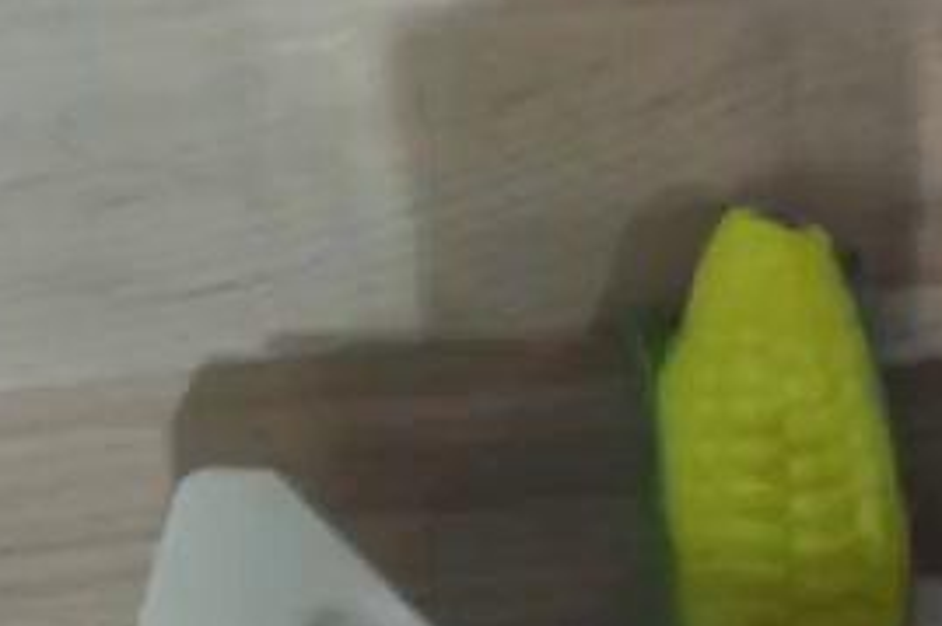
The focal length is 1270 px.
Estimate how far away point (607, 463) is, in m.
0.194
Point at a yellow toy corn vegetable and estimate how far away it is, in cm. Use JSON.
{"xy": [779, 466], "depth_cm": 16.4}
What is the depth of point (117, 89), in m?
0.169
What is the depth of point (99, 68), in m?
0.167
